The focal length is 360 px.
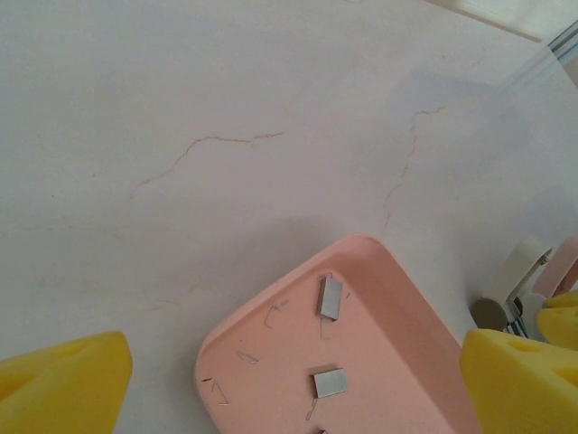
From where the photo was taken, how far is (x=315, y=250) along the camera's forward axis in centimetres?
24.3

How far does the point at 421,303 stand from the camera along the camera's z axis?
0.208 m

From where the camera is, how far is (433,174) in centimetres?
33.9

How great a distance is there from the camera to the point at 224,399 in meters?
0.178

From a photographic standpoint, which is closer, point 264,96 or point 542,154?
point 264,96

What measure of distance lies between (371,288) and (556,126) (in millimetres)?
484

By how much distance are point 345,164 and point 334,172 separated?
0.63 inches

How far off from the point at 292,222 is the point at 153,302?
0.103m

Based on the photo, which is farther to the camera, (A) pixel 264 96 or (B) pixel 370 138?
(B) pixel 370 138

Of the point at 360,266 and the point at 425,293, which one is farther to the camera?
the point at 425,293

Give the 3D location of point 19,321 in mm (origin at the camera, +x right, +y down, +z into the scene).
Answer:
(-123, 48, 160)

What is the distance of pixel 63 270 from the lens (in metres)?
0.176

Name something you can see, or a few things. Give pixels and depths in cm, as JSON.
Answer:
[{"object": "pink tray", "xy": [402, 303], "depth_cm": 21.7}]

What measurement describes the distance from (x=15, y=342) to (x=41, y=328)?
1.0 cm

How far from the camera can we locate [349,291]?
238mm

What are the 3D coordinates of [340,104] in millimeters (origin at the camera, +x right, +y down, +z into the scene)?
(47, -104, 328)

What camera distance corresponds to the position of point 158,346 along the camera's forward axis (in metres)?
0.178

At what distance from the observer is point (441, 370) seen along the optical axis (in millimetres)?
215
